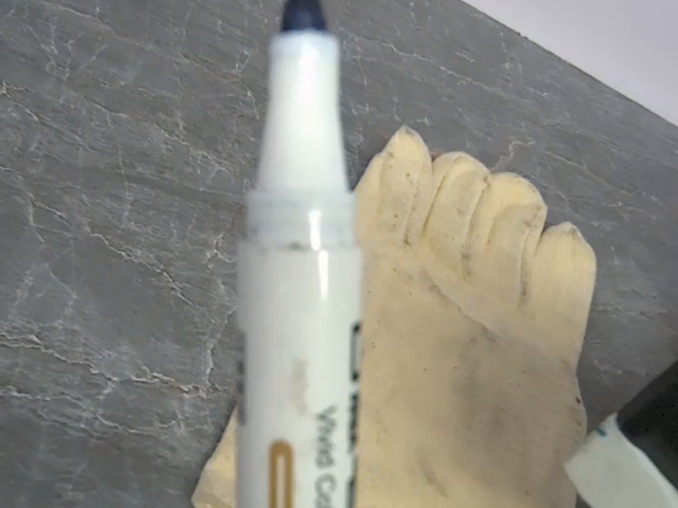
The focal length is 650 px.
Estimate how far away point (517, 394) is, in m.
0.276
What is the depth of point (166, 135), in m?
0.294
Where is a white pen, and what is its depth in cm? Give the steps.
Position in the image: (297, 404)
Edges: (236, 448), (356, 450)
Size in the image = √((356 - 236)² + (450 - 448)²) = 120 px
Physical size ≈ 1.2 cm
Distance from the camera = focal length × physical size / size in the image = 650 × 1.2 / 120 = 6.5 cm
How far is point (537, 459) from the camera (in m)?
0.262
